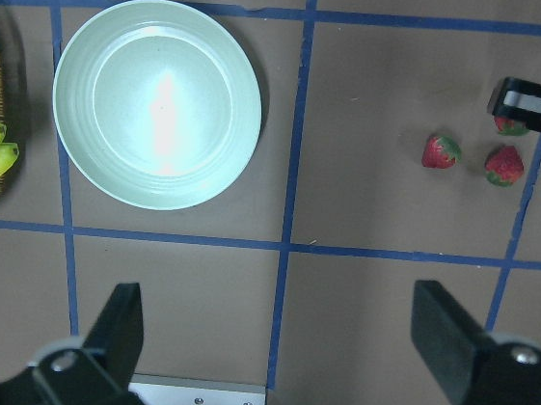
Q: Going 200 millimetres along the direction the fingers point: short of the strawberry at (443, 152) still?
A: Yes.
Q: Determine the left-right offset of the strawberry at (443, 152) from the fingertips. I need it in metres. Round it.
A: 0.17 metres right.
